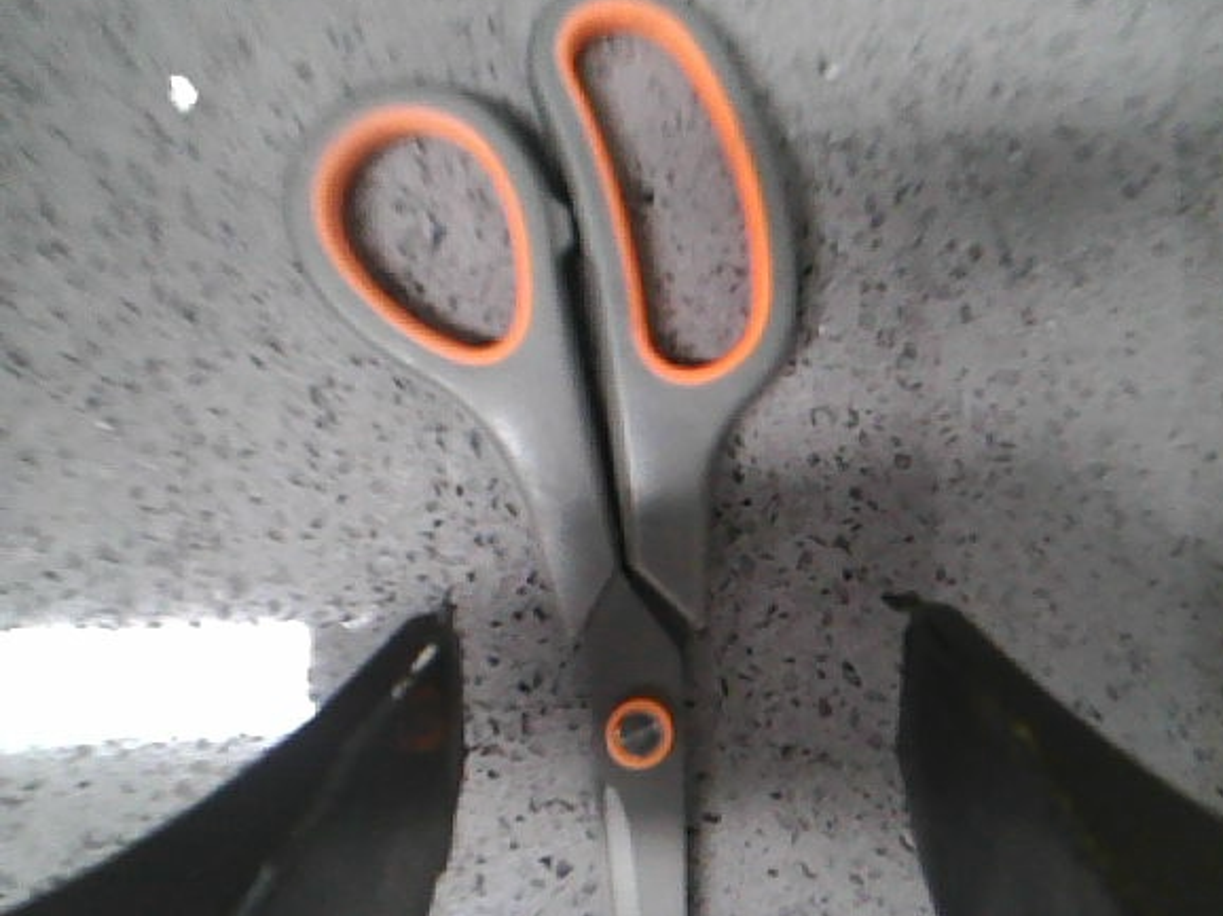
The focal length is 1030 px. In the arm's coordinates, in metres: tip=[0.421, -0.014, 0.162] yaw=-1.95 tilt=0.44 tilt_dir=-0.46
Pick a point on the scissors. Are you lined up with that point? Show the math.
Scissors: pixel (614, 477)
Going straight down, the gripper lands at: (675, 623)
Gap right in the image ≈ -0.010 m
Gap up in the image ≈ 0.024 m
Image right, in the arm's axes = (cos(yaw), sin(yaw)) = (cos(-1.95), sin(-1.95)) = (-0.370, -0.929)
Image up, in the arm's axes = (-sin(yaw), cos(yaw)) = (0.929, -0.370)
Move = gap right * image right + gap up * image up = -0.010 * (-0.370, -0.929) + 0.024 * (0.929, -0.370) = (0.026, 0.000) m
Target = tip + move = (0.421, -0.014) + (0.026, 0.000) = (0.447, -0.014) m
Distance to move = sqrt(0.026^2 + 0.000^2) = 0.026 m
Lined up (within 0.02 m)? 0.026 >= 0.02, so no
